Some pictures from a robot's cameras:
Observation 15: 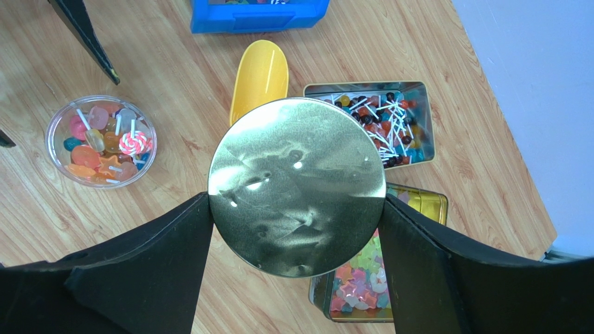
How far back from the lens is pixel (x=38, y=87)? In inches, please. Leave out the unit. 11.5
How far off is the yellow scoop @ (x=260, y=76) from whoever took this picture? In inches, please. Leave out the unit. 13.2
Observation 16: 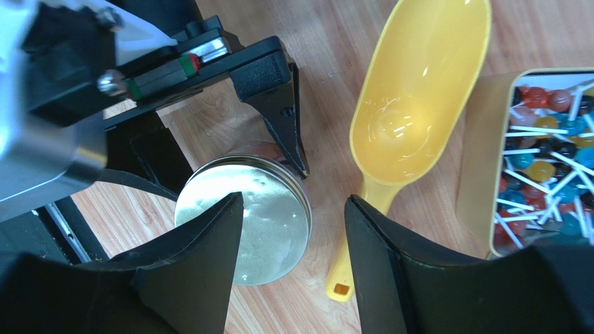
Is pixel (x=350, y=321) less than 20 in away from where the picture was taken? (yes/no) yes
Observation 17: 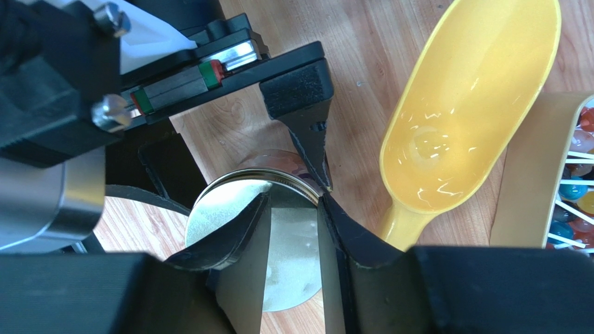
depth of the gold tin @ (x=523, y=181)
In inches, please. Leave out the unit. 6.9
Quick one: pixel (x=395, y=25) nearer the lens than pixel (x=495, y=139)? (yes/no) no
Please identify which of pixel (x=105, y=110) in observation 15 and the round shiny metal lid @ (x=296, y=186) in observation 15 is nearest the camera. round shiny metal lid @ (x=296, y=186) in observation 15
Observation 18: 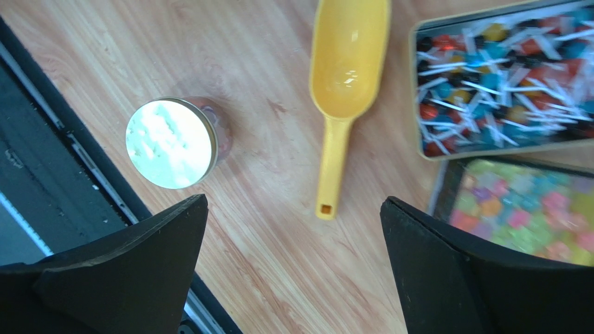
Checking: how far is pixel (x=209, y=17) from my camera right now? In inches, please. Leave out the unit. 11.8
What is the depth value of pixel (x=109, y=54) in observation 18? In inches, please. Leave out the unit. 12.7
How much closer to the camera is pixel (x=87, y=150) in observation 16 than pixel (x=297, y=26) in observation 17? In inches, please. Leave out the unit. 4.5
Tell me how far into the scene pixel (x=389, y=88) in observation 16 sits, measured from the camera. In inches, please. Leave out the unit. 7.5
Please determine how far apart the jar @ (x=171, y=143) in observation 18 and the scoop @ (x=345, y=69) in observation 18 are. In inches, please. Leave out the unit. 6.8
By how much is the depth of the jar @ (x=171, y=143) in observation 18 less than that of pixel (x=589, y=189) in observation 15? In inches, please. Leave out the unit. 9.5
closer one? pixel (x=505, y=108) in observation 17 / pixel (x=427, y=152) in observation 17 pixel (x=505, y=108) in observation 17
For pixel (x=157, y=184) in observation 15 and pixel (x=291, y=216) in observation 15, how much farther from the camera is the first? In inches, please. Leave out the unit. 7.6
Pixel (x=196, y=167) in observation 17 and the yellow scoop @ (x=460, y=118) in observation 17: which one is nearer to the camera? yellow scoop @ (x=460, y=118) in observation 17
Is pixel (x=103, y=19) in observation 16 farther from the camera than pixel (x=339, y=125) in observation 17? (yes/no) no
